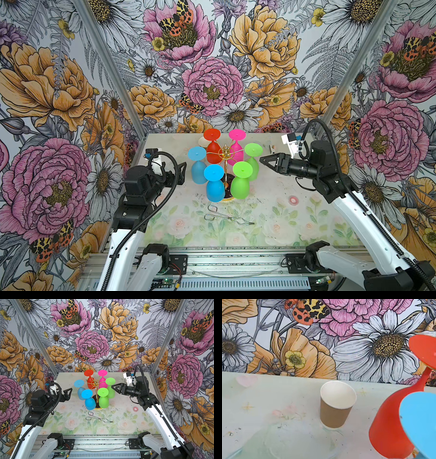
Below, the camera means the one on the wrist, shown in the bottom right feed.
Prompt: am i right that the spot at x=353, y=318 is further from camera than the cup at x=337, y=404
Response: yes

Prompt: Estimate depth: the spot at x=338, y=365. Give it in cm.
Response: 66.3

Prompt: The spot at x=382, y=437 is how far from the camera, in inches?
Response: 11.2

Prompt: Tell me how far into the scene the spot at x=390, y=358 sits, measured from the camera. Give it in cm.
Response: 66.7

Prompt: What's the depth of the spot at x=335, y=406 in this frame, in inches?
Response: 18.1

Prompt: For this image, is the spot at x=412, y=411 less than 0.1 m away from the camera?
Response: no

